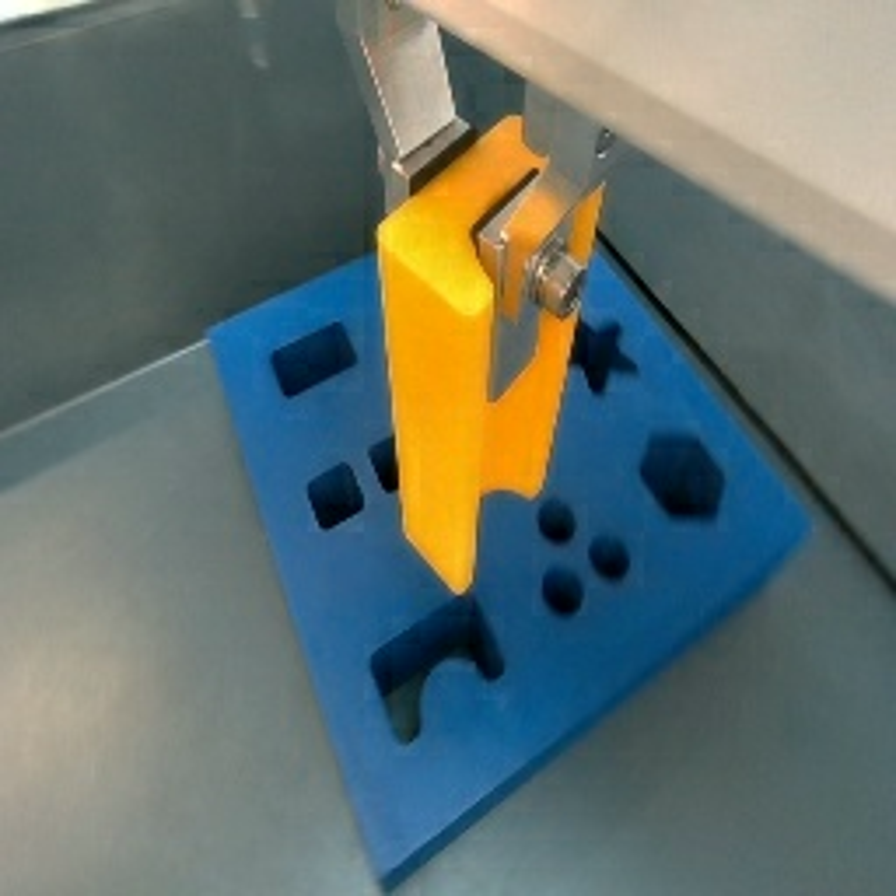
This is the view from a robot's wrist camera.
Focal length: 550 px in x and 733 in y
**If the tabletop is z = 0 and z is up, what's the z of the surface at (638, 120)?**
About 231 mm

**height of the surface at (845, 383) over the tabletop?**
About 45 mm

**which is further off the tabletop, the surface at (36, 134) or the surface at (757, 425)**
The surface at (36, 134)

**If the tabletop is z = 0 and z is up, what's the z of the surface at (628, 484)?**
About 49 mm

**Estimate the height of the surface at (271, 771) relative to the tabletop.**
About 0 mm

